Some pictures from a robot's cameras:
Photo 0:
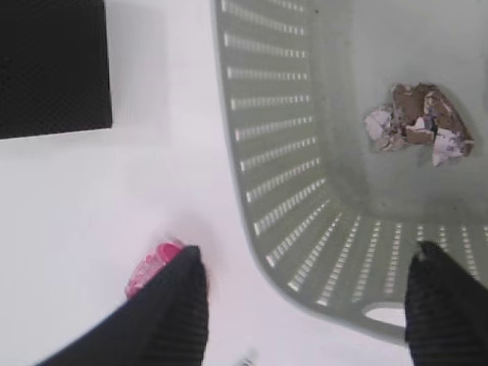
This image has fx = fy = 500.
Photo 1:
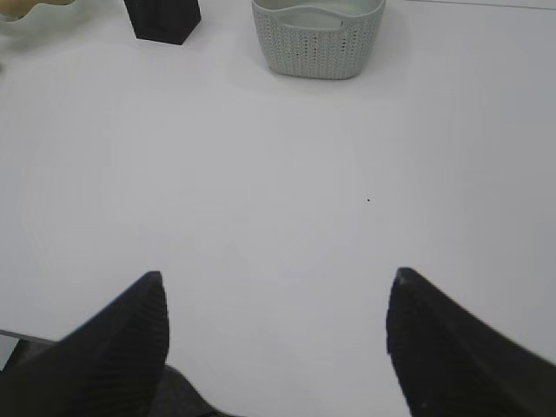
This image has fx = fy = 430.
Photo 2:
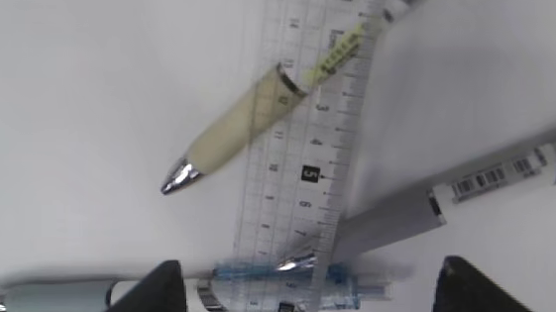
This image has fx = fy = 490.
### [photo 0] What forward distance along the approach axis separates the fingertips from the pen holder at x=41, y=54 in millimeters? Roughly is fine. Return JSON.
{"estimate_mm": 137}

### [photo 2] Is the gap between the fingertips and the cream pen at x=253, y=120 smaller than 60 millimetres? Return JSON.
{"estimate": true}

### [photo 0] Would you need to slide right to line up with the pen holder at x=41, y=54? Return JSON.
{"estimate": false}

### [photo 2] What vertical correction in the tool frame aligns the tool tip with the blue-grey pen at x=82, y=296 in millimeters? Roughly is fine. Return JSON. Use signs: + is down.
{"down_mm": 36}

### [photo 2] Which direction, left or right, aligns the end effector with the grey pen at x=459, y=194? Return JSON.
{"estimate": "right"}

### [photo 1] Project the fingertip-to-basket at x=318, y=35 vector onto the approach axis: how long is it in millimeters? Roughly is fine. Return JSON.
{"estimate_mm": 396}

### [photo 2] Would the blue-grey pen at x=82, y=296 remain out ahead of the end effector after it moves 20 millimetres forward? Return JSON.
{"estimate": true}

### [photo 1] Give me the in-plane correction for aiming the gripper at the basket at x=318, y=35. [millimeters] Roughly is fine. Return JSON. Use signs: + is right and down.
{"right_mm": 54, "down_mm": -37}

